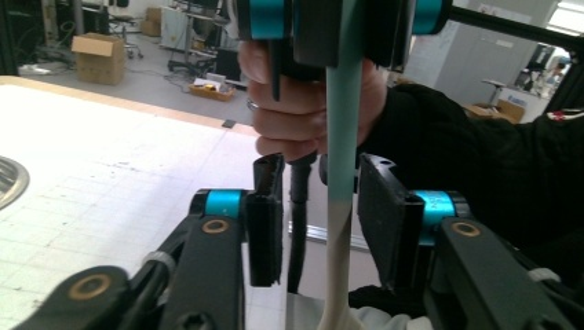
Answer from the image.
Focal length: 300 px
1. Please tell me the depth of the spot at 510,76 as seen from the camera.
3681 mm.
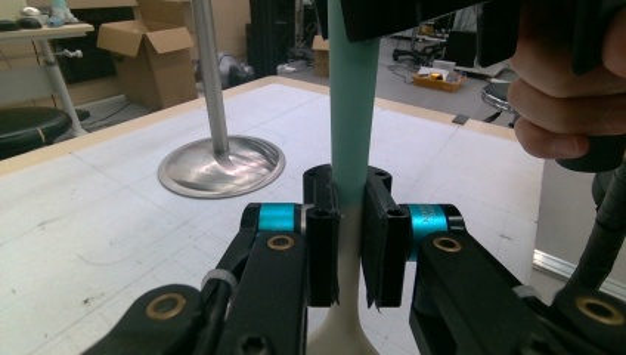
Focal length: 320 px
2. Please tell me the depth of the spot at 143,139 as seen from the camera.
441 mm.
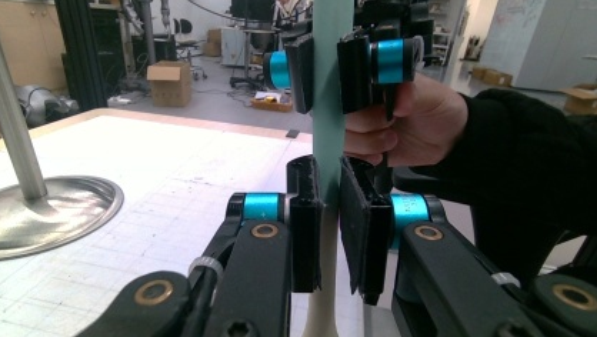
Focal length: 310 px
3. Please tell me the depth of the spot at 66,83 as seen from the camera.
2784 mm.
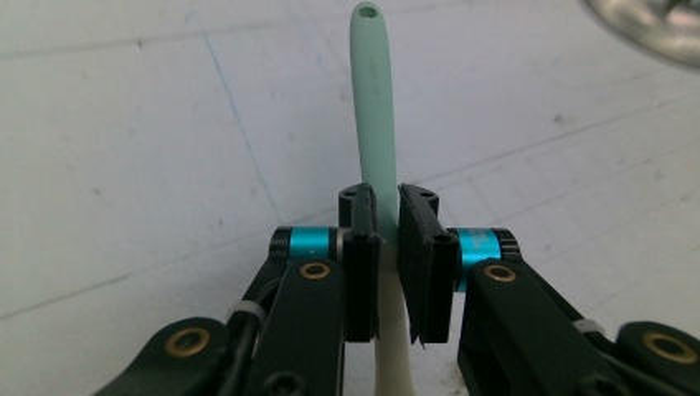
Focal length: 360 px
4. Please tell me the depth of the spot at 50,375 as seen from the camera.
107 mm.
